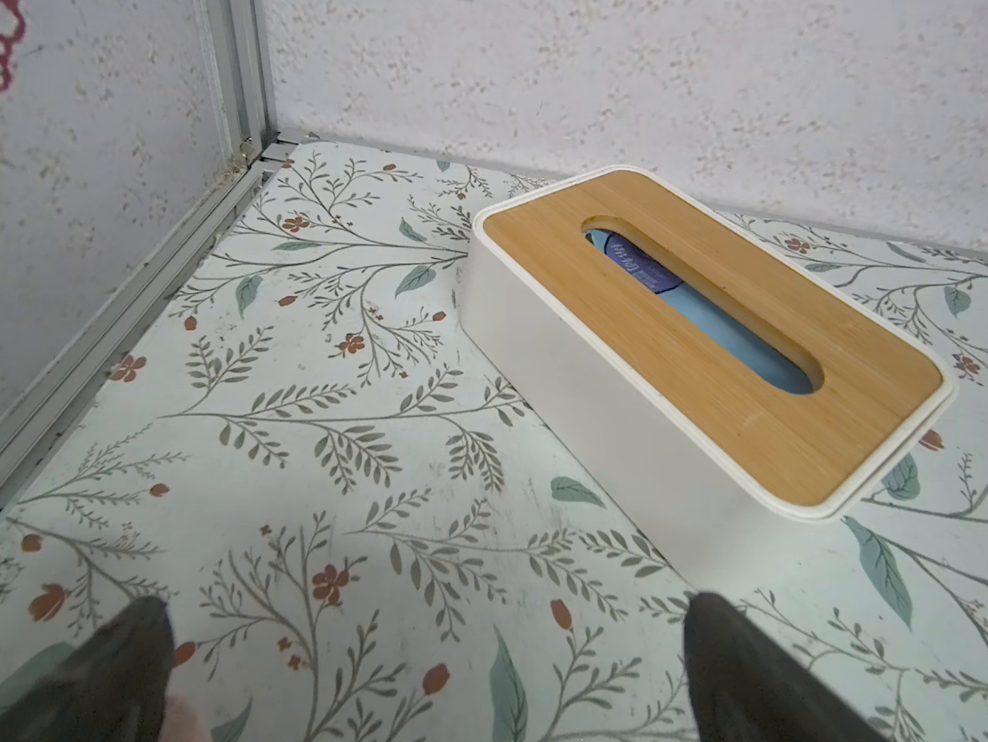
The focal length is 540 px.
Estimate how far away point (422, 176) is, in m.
0.391
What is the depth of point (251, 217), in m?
0.351
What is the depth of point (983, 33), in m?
0.322
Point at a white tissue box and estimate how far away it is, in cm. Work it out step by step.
Position in the image: (703, 350)
Opposite edges: (553, 184), (846, 508)
Size in pixels = sqrt((846 - 553)**2 + (508 - 184)**2) = 437 px
True size ~ 17.3 cm
Distance from the camera = focal length * true size / size in pixels = 540 * 17.3 / 437 = 21.4 cm
